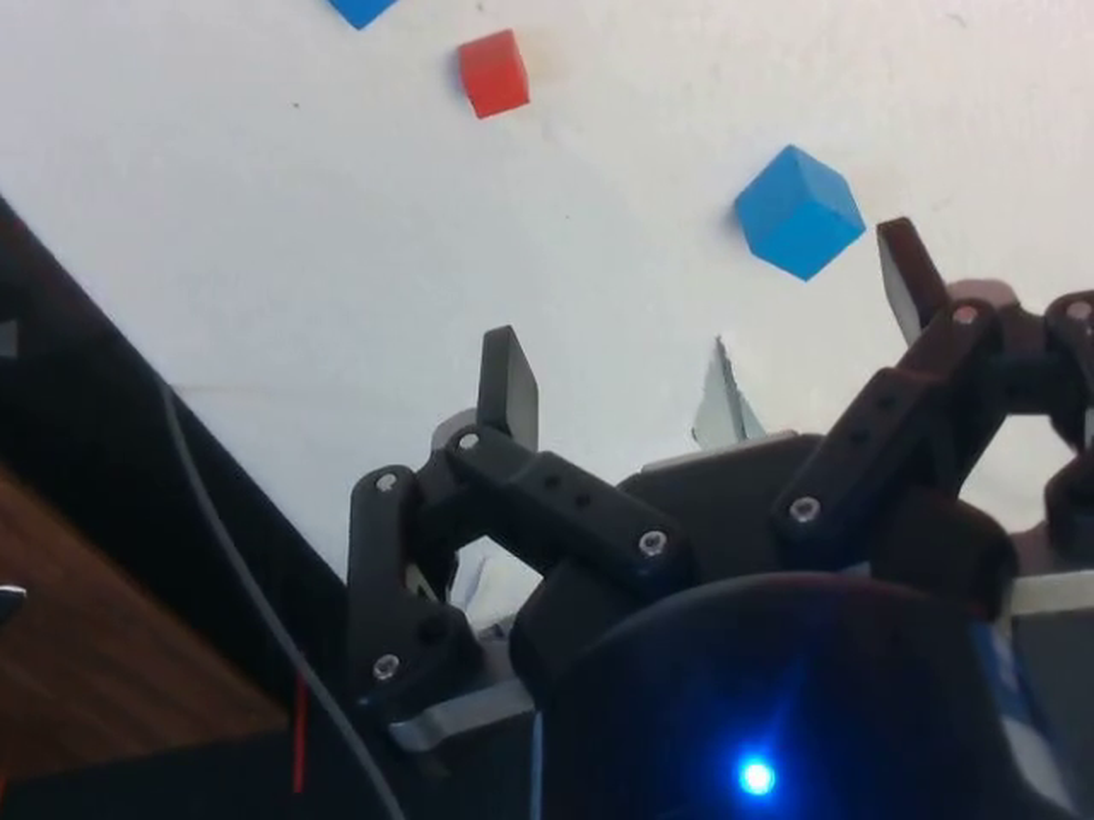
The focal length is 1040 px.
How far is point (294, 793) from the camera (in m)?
1.240
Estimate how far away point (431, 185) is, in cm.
61.7
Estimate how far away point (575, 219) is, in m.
0.649
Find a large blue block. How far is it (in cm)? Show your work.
Pixel: (799, 214)
Opposite edges: (758, 255), (839, 174)
Size in the image = √((839 - 758)² + (255 - 174)²) = 115 px
Real size ≈ 7.2 cm
Depth = focal length · real size / size in the image = 1040 · 7.2 / 115 = 65.1 cm
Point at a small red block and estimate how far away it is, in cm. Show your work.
Pixel: (491, 67)
Opposite edges: (482, 39), (505, 109)
Size in the image = √((505 - 482)² + (109 - 39)²) = 74 px
Real size ≈ 3.7 cm
Depth = focal length · real size / size in the image = 1040 · 3.7 / 74 = 52.0 cm
